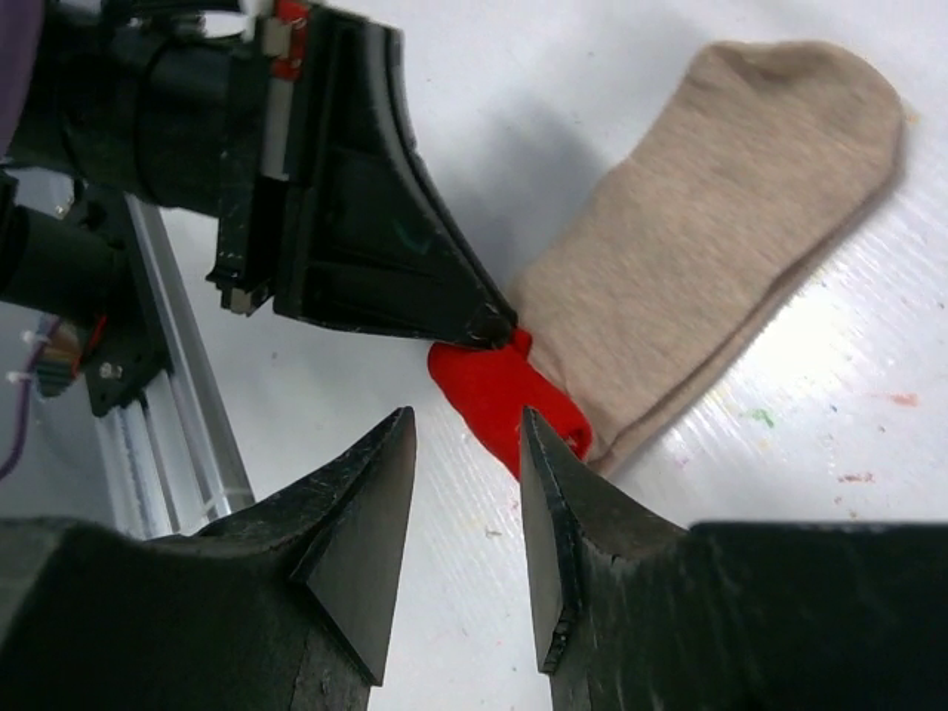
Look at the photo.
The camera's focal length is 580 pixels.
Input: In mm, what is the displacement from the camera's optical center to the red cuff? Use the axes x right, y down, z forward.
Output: (1, 12, 216)
